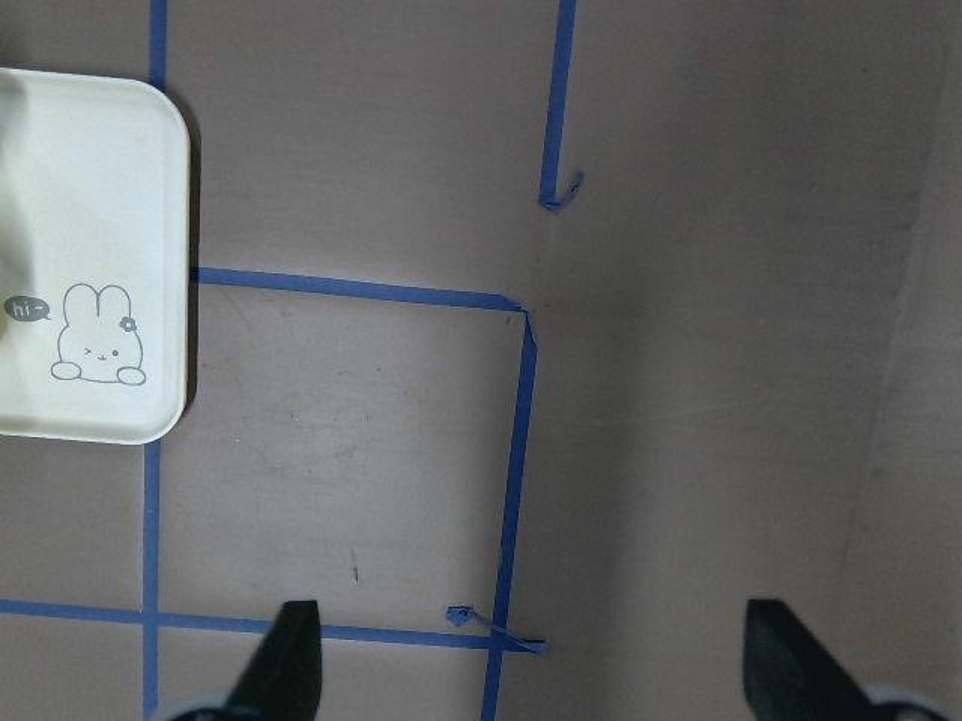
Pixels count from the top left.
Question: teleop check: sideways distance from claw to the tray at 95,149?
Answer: Left by 250 millimetres.

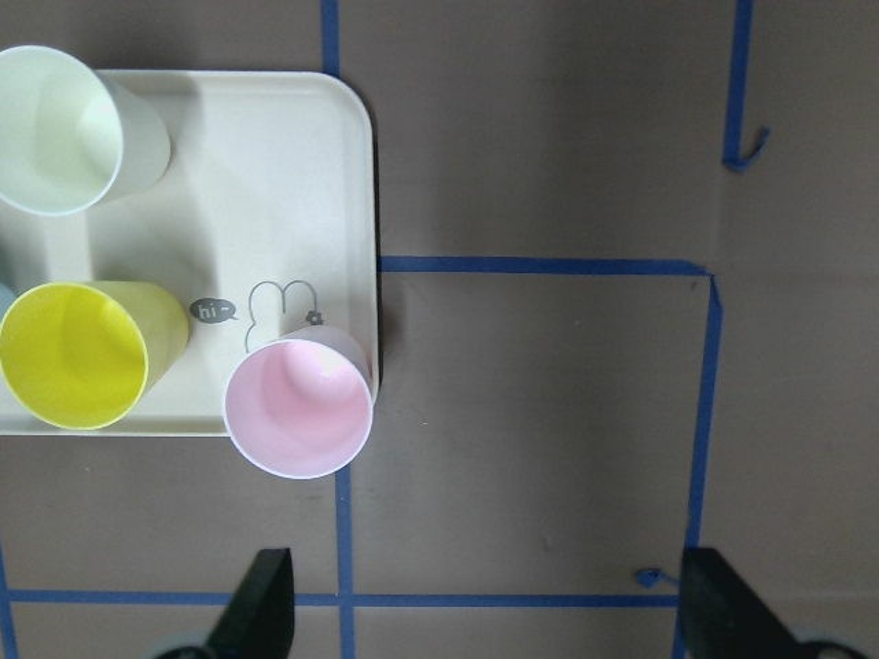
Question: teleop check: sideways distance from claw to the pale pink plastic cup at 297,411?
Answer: Left by 105 millimetres.

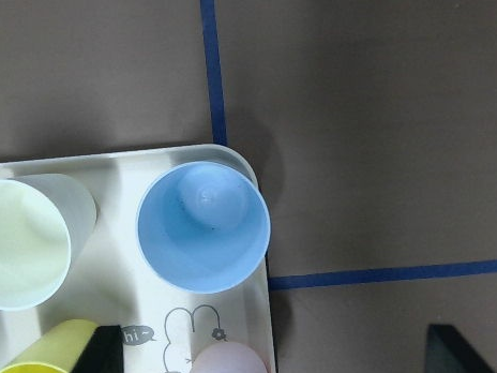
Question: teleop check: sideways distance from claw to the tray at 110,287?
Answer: Left by 112 millimetres.

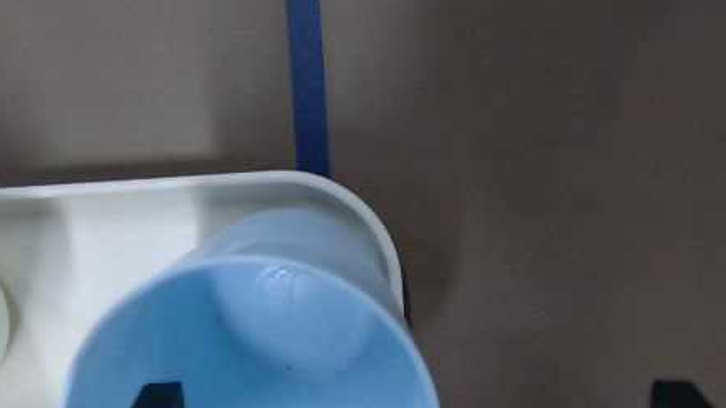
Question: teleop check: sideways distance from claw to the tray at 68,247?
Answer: Left by 103 millimetres.

